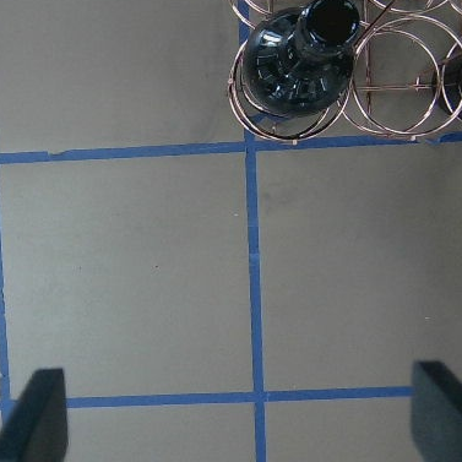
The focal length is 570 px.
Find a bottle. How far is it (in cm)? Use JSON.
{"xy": [321, 27], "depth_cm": 26.9}
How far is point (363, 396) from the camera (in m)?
0.536
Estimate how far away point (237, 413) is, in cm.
54.1
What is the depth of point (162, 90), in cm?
52.5
